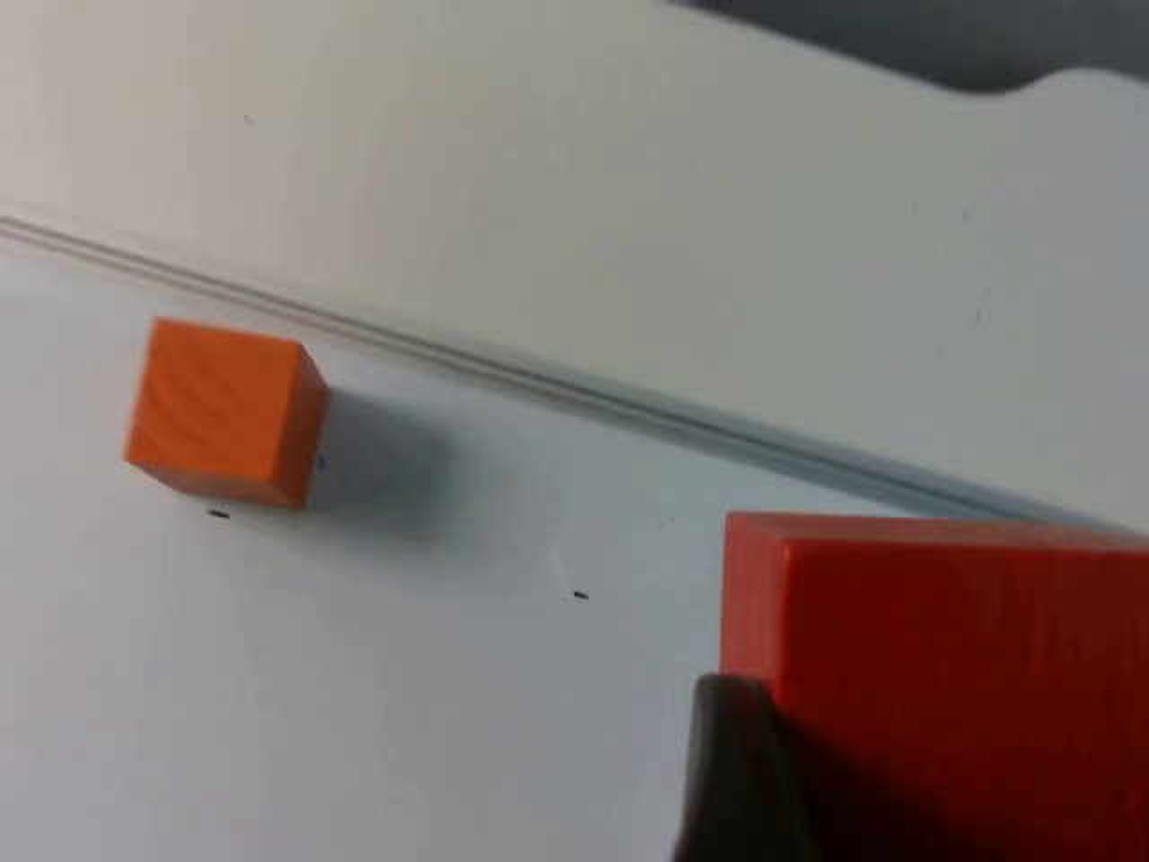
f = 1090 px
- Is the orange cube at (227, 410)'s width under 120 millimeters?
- Yes.
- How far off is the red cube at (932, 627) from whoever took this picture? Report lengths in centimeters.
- 10.5 centimeters.
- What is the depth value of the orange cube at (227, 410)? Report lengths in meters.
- 0.359 meters.
